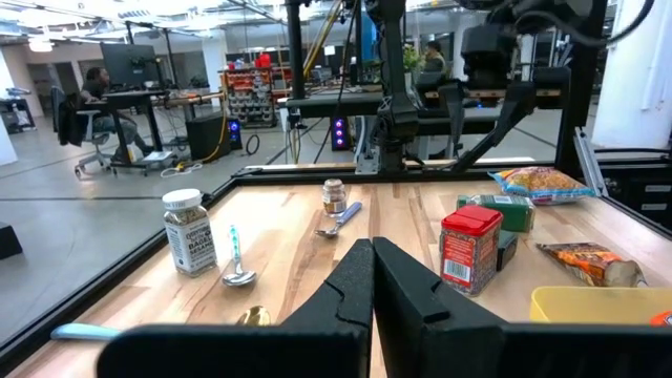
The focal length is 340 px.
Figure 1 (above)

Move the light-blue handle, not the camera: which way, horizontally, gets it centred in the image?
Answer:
Right
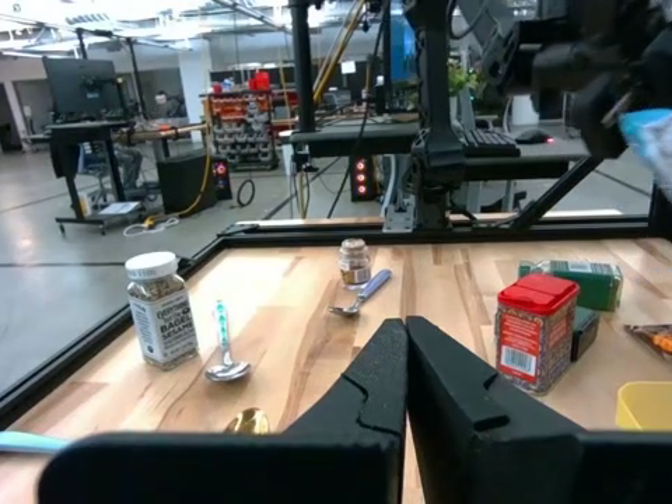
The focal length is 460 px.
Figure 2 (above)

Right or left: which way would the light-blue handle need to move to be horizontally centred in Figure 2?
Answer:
Right
